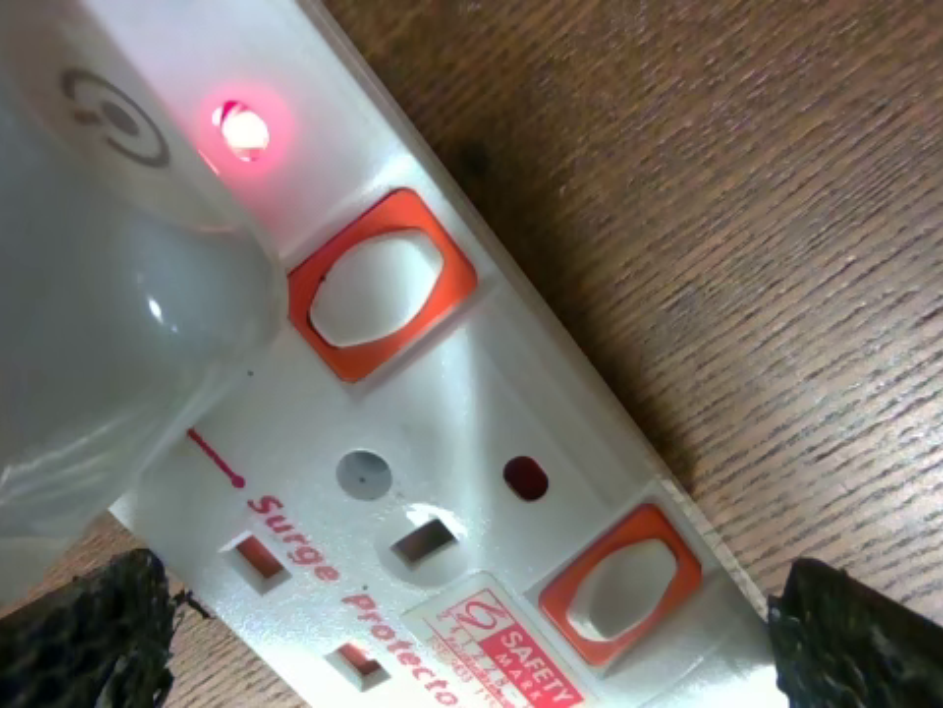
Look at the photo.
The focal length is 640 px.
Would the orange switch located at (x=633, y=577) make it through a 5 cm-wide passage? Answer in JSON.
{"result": true}
